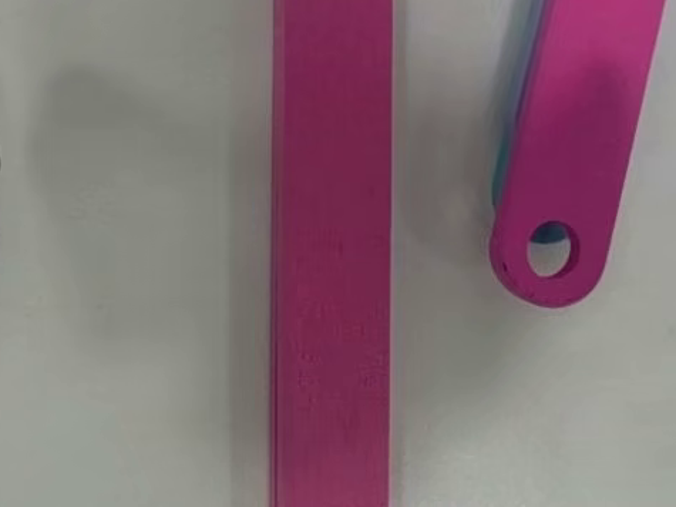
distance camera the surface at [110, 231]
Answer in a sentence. The distance between the lens and the surface at [110, 231] is 14.0 cm.
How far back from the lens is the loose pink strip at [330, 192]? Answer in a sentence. The distance between the lens and the loose pink strip at [330, 192] is 14.3 cm.
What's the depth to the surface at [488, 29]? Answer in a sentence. Measured from the camera, the surface at [488, 29] is 15.6 cm away.
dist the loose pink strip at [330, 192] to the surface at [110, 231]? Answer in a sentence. The surface at [110, 231] lies at a distance from the loose pink strip at [330, 192] of about 3.5 cm.
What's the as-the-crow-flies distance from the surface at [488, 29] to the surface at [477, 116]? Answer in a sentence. distance from the surface at [488, 29] to the surface at [477, 116] is roughly 1.5 cm
